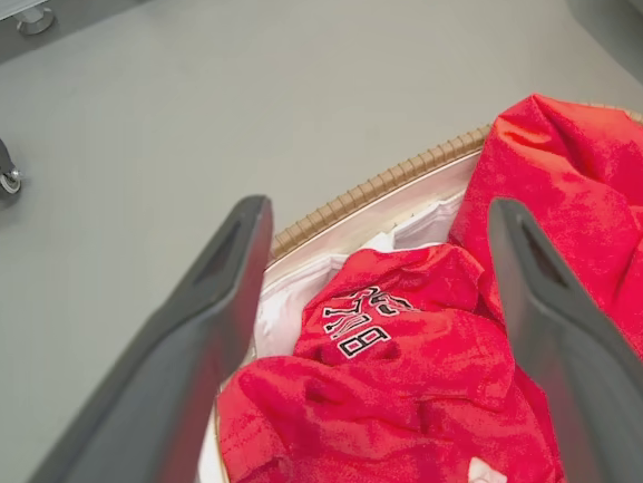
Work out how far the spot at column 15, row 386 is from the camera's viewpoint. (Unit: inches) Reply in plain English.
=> 17.0 inches or so.
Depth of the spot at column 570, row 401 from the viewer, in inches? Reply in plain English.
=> I'd estimate 2.8 inches.
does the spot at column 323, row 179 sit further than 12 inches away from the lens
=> Yes
